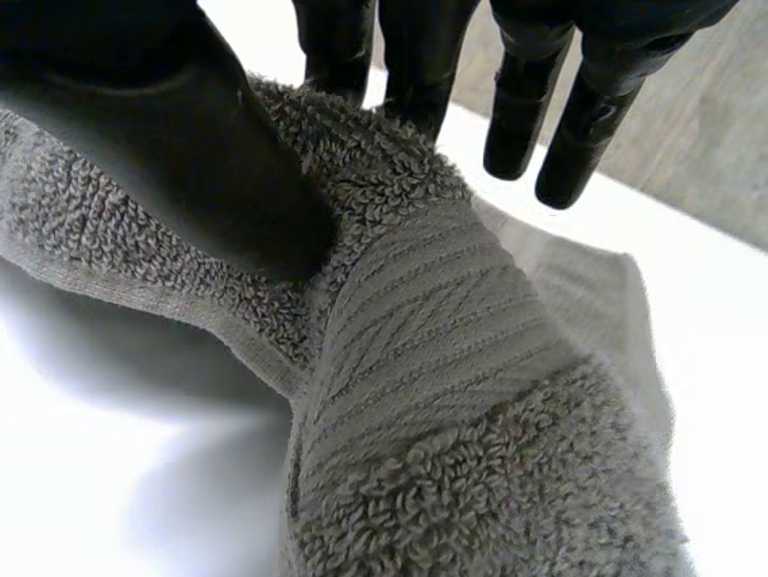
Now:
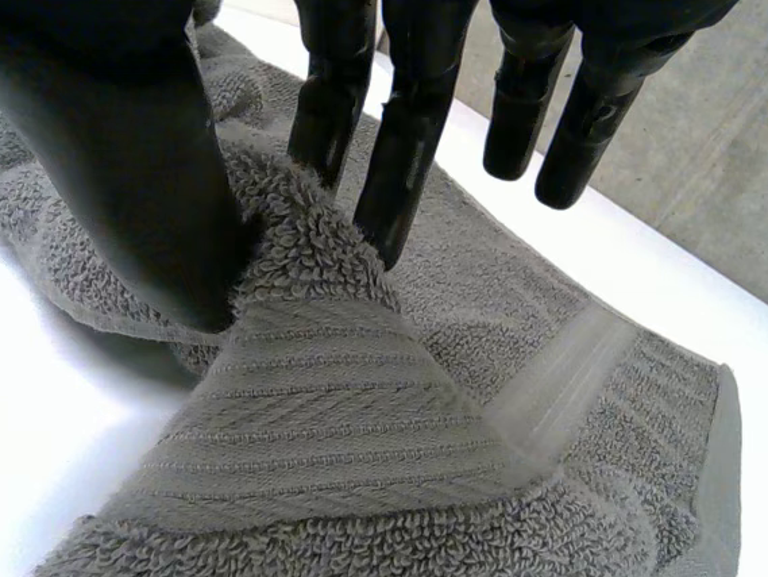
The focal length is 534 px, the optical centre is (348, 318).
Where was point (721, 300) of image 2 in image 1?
[714, 250]
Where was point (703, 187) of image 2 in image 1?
[681, 144]
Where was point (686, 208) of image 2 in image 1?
[667, 167]
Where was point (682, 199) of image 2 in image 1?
[662, 159]
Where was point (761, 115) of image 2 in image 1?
[727, 69]
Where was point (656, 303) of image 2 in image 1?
[656, 260]
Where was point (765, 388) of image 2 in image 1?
out of view
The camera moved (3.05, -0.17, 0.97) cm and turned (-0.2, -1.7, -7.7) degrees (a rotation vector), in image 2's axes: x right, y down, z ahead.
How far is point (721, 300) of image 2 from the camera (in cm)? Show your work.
In image 1: (714, 250)
Lens distortion: small
With the camera's turn undone = (714, 250) rotated by (0.2, 1.7, 7.7) degrees = (744, 298)
Shift in x = 744 - 721 = 23 px
Pixels from centre = 744 - 348 = 396 px
Depth = (focal length * move right - pixels from centre * move ahead) / shift = (534 * 3.05 - 396 * 0.97) / 23 = (1628.7 - 384.12) / 23 = 1244.58 / 23 = 54.1 cm
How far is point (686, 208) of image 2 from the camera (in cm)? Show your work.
In image 1: (667, 167)
Lens distortion: small
With the camera's turn undone = (667, 167) rotated by (0.2, 1.7, 7.7) degrees = (707, 208)
Shift in x = 707 - 686 = 21 px
Pixels from centre = 707 - 348 = 359 px
Depth = (focal length * move right - pixels from centre * move ahead) / shift = (534 * 3.05 - 359 * 0.97) / 21 = (1628.7 - 348.23) / 21 = 1280.47 / 21 = 61.0 cm
